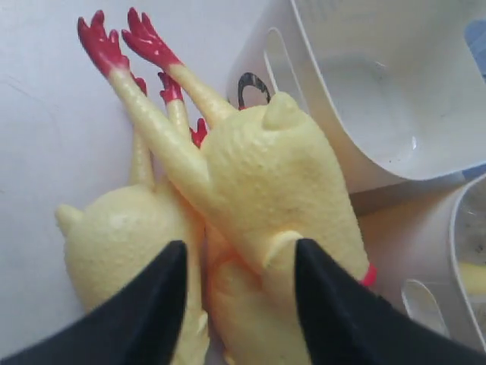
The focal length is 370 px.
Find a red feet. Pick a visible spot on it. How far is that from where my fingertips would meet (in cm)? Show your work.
Where the fingertips would meet: pixel (240, 266), depth ≈ 12.0 cm
Red feet: pixel (102, 49), depth ≈ 21.9 cm
Ahead = object depth − fingertip depth = 21.9 − 12.0 = 9.9 cm
Right of the fingertips ≈ -8.0 cm
Down from the fingertips ≈ -10.0 cm
Distance = √(ahead² + right² + down²) = √(9.9² + (-8.0)² + (-10.0)²) = 16.2 cm
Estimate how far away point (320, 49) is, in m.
0.386
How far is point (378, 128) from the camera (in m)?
0.406
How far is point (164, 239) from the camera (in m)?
0.208
